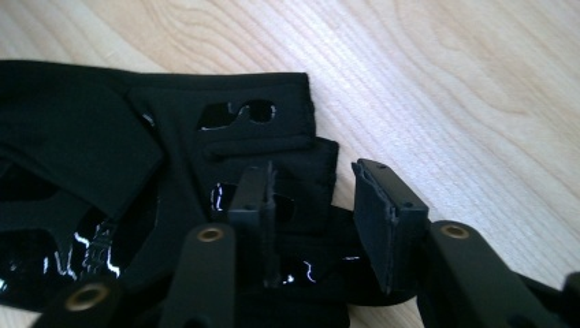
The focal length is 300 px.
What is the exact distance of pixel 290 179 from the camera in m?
0.097

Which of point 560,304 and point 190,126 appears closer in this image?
point 560,304

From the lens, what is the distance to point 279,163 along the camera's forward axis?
0.098 metres

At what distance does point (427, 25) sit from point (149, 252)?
0.140 metres

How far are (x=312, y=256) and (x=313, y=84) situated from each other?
72 millimetres

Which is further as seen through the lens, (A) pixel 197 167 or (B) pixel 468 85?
(B) pixel 468 85

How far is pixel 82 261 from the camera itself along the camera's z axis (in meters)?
0.091

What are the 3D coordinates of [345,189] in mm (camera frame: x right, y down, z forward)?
(18, 8, 98)

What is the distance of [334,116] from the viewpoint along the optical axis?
123 millimetres

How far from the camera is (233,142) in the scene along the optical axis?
0.327 ft

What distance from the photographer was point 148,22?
141mm

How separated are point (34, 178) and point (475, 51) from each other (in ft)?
0.566

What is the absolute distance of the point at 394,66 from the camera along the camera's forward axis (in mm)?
125

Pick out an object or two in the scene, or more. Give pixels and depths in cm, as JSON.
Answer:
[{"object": "folded cloth", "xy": [103, 137], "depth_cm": 10.1}]

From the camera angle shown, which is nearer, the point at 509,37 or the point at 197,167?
the point at 197,167

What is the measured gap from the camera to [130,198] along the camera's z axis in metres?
0.095

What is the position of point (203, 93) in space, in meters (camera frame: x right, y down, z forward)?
(-0.031, -0.025, 0.107)

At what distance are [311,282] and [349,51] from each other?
0.095 metres
